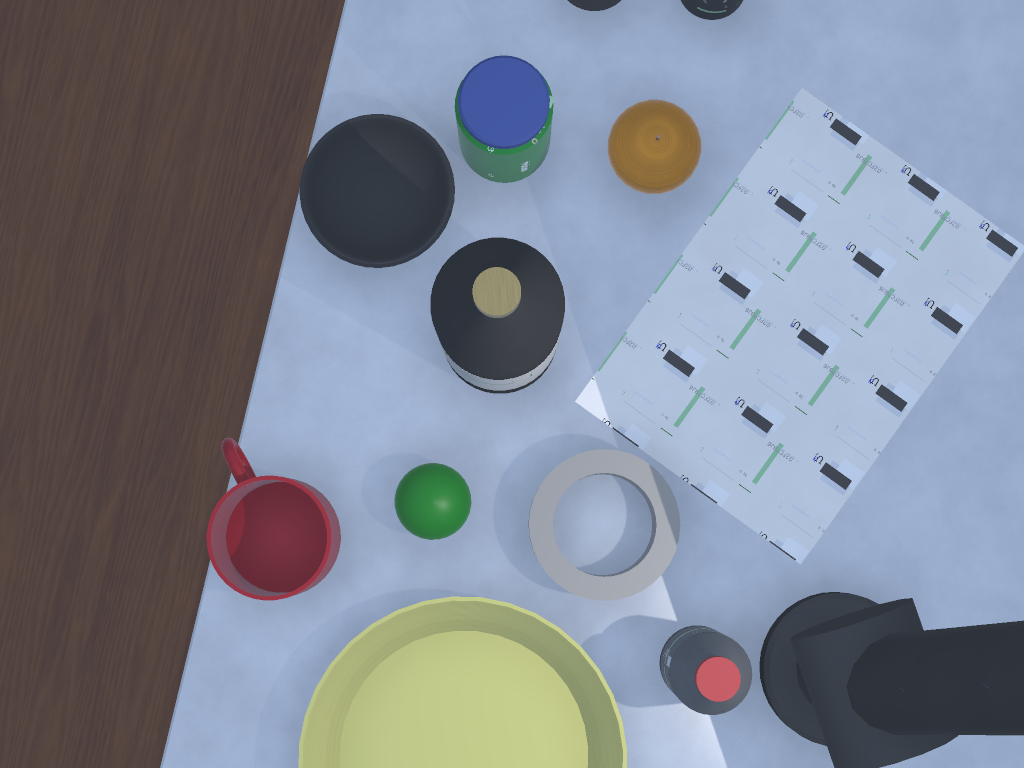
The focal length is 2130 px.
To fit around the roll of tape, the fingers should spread 0.4 ft.
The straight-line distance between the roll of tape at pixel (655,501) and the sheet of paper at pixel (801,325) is 0.6 ft.
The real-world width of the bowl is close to 0.4 ft.
